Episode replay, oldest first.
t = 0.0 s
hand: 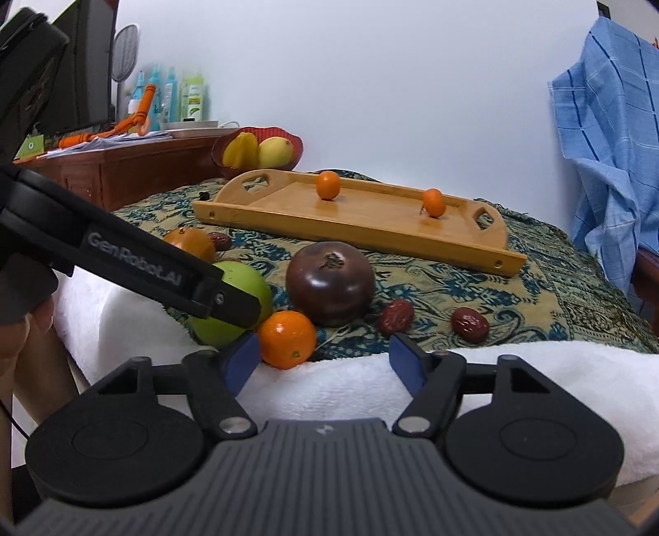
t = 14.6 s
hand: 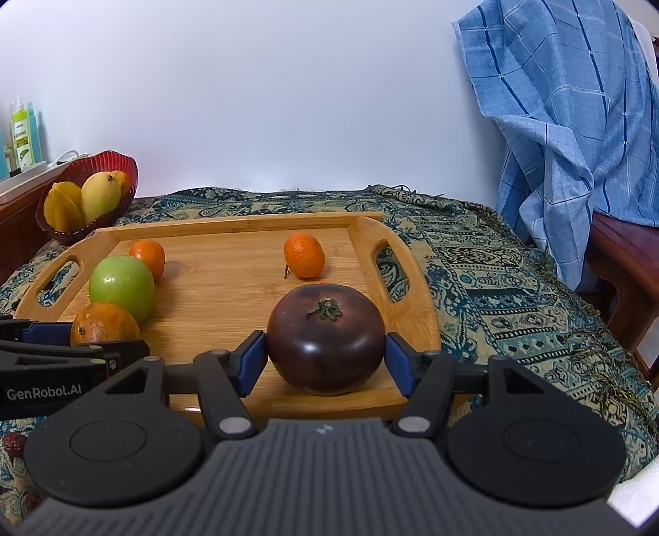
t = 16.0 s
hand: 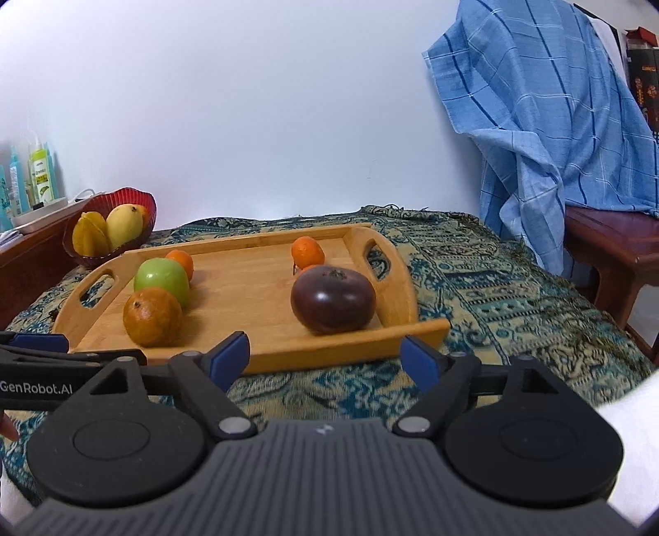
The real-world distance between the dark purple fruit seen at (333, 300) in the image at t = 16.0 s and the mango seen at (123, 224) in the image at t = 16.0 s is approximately forty-six centimetres.
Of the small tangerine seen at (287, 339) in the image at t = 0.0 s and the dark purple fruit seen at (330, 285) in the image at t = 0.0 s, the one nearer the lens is the small tangerine.
